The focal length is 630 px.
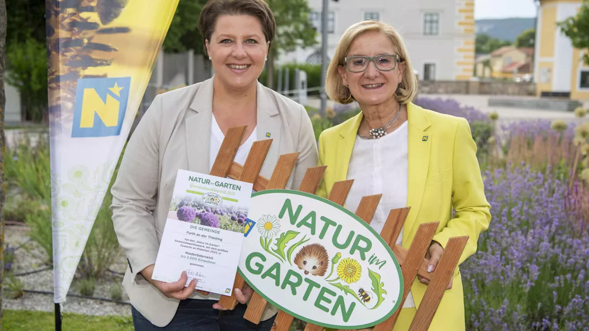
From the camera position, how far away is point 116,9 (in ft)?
9.15

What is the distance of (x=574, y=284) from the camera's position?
3621mm

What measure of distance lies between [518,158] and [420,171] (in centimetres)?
599

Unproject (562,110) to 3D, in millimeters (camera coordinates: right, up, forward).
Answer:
(12524, 2569, 29478)

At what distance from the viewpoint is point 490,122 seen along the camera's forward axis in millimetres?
11804

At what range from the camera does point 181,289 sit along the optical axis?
2081 millimetres

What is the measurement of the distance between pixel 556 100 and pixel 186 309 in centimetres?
3234

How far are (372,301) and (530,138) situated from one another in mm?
8193

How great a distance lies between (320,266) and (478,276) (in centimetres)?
197

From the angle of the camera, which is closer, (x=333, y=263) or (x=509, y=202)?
(x=333, y=263)

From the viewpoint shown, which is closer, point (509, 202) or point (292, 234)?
point (292, 234)

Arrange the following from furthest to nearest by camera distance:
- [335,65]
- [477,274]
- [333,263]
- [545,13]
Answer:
[545,13]
[477,274]
[335,65]
[333,263]

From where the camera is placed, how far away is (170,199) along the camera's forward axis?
7.25ft

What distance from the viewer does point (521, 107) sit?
31438mm

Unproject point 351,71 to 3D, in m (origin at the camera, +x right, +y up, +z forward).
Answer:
(0.21, 0.34, 2.31)

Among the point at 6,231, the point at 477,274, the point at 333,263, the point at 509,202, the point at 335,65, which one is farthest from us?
the point at 6,231

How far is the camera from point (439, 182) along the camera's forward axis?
220 cm

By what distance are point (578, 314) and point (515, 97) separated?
4171 centimetres

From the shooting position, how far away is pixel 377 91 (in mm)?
2276

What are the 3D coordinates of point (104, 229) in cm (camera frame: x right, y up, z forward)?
(-147, -50, 492)

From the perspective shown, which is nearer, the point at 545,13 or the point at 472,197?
the point at 472,197

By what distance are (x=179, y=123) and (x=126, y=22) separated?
839 mm

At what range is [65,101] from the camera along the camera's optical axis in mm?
2725
